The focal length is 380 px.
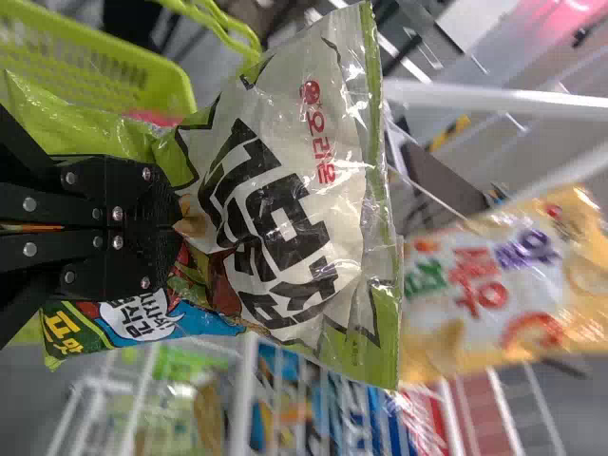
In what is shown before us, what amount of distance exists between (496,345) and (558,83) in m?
1.71

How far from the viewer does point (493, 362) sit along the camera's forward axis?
34.1 cm

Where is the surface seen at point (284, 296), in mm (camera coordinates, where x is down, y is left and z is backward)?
(26, 9, -135)

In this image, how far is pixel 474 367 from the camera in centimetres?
35.0

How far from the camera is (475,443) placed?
14.66 inches

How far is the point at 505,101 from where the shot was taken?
0.34 metres

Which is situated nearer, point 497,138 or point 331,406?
point 331,406

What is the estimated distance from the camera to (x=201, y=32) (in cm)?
218.0

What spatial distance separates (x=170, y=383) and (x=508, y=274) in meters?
0.63

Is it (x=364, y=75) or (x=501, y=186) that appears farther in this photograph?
(x=501, y=186)

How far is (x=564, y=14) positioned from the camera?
1.67 meters

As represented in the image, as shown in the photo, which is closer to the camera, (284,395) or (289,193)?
(289,193)

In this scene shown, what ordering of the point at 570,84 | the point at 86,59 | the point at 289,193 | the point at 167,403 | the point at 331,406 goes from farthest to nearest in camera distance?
the point at 570,84, the point at 167,403, the point at 86,59, the point at 331,406, the point at 289,193

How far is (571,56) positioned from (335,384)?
6.009 ft

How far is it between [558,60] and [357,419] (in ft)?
6.13

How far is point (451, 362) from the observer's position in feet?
1.18

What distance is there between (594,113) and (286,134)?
0.35m

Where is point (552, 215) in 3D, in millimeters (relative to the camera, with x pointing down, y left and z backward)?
(-11, -251, -382)

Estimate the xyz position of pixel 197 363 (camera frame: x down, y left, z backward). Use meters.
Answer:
(0.277, 0.223, -0.748)

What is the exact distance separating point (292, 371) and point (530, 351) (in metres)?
0.25

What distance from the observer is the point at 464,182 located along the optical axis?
155.7cm

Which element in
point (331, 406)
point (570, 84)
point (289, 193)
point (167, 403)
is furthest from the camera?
point (570, 84)

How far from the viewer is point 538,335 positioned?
325mm
